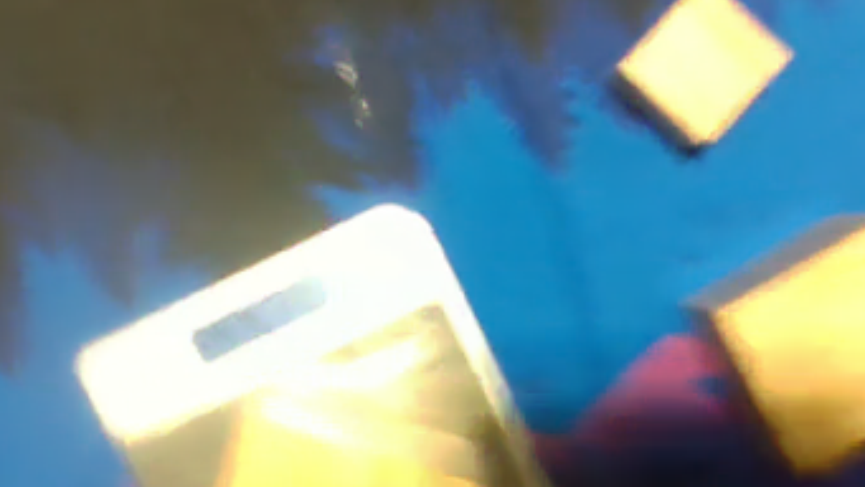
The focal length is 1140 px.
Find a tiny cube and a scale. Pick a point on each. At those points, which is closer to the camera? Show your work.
Tiny cube: at (703, 59), depth ≈ 29.6 cm
Scale: at (257, 323), depth ≈ 32.6 cm
Depths: 29.6 < 32.6
Closer to the camera: tiny cube
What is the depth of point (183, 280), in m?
0.334
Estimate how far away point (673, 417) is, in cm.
33.8
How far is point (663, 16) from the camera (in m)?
0.324
